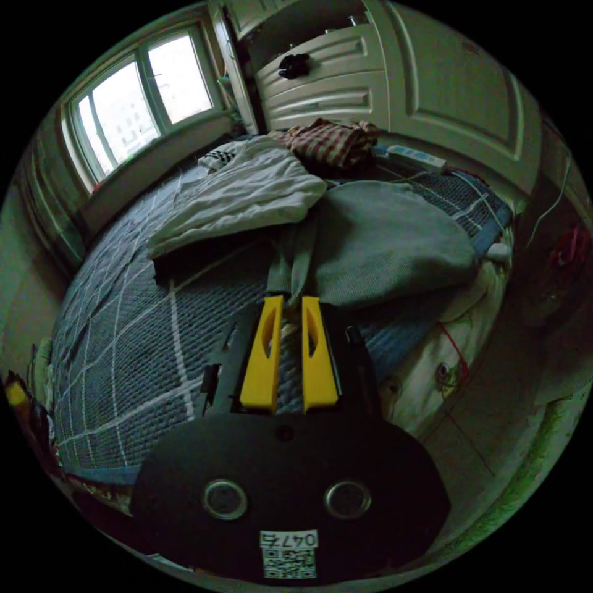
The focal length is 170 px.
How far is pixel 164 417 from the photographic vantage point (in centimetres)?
15.7

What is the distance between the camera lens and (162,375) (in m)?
0.189

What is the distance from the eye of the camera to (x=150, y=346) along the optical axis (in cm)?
21.9
